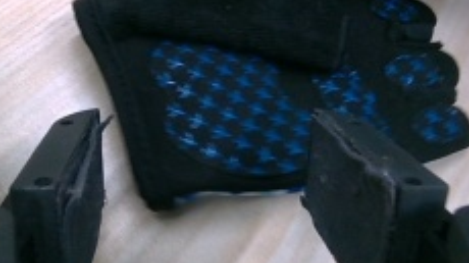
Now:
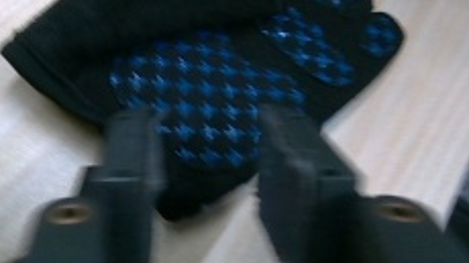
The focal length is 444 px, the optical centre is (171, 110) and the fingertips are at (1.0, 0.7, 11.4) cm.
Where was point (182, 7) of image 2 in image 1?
[239, 24]
